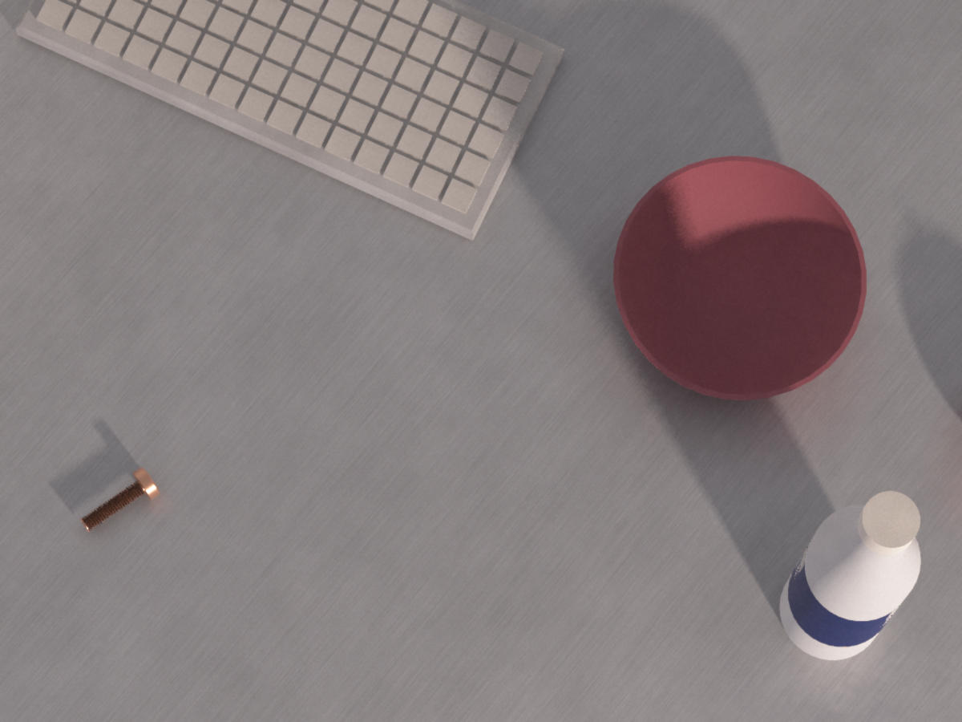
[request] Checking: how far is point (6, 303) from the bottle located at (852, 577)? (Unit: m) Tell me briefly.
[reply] About 0.53 m apart.
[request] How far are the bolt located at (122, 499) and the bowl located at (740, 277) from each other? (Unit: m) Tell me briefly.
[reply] They're about 0.39 m apart.
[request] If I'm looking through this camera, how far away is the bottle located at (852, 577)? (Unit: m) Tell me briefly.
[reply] Depth: 1.85 m.
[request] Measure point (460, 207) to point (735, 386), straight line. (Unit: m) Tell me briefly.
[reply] ~0.19 m
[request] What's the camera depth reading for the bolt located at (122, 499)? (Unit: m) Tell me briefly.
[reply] Somewhere near 2.00 m.
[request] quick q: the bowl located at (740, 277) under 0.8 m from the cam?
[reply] no
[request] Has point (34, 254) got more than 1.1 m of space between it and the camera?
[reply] yes
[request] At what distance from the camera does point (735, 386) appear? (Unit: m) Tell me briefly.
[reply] 2.02 m or so.
